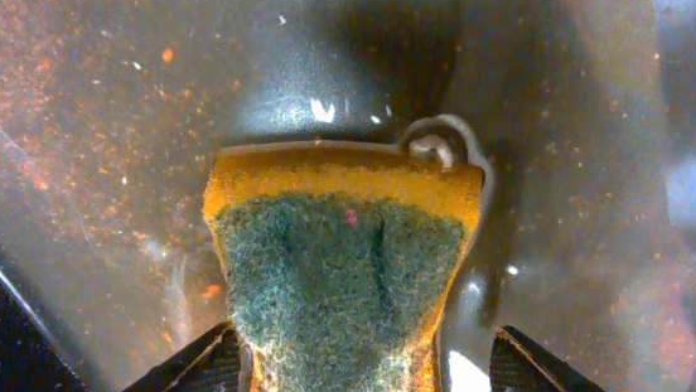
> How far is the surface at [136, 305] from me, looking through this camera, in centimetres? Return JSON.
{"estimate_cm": 11.1}
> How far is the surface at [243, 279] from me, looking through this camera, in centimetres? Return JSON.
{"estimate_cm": 8.4}
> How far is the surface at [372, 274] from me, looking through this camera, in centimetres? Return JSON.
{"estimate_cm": 8.2}
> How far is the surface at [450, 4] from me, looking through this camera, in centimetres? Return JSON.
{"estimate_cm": 7.7}
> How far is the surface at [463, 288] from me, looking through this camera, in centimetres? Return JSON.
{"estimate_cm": 10.0}
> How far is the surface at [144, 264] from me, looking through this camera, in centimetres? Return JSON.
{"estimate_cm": 10.6}
